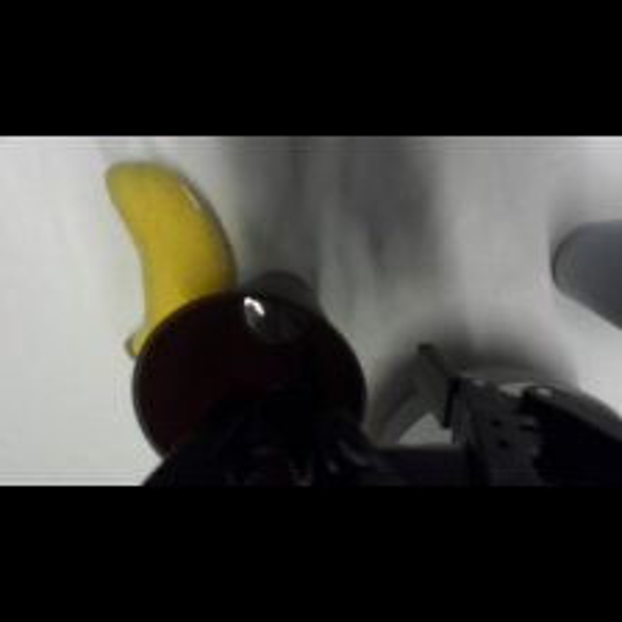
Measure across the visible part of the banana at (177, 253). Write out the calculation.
True size ≈ 5.5 cm
Endpoints: (142, 258), (230, 247)
Size in the image = √((230 - 142)² + (258 - 247)²) = 89 px
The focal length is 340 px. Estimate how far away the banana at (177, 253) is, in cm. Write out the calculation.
Distance from the camera = focal length · true size / size in the image = 340 · 5.5 / 89 = 21.0 cm
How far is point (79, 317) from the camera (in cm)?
26.5
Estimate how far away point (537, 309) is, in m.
0.254
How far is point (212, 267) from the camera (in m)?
0.216
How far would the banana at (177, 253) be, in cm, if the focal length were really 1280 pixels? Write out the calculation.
Distance from the camera = focal length · true size / size in the image = 1280 · 5.5 / 89 = 79.1 cm
